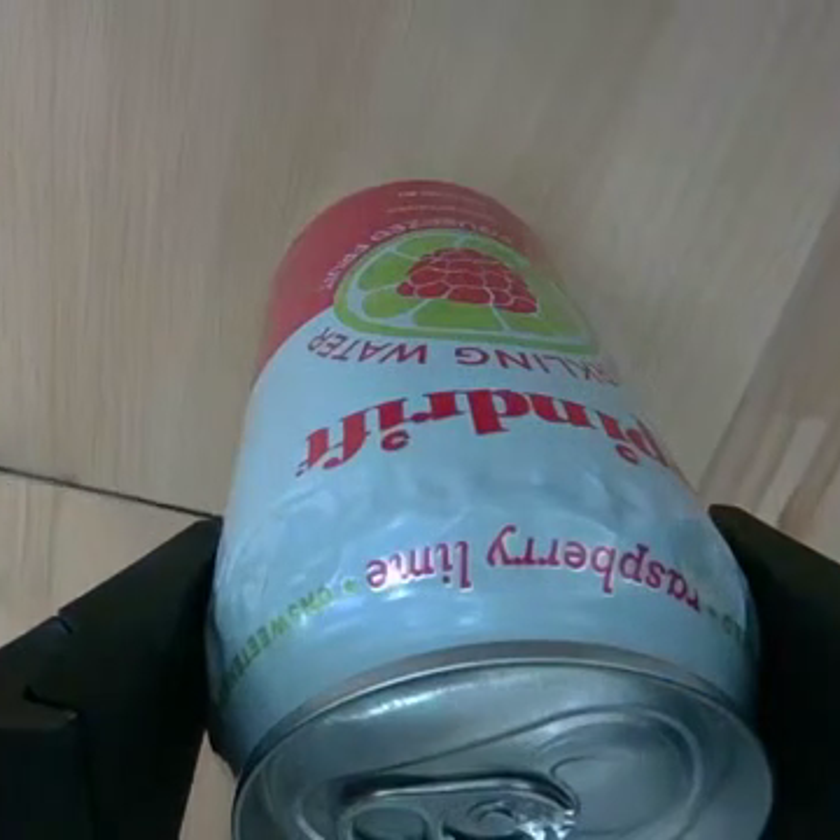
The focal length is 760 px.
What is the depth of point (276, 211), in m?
0.18
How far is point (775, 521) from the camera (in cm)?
26.3
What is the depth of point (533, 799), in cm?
7.3
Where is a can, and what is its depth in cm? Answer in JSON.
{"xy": [484, 514], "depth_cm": 7.2}
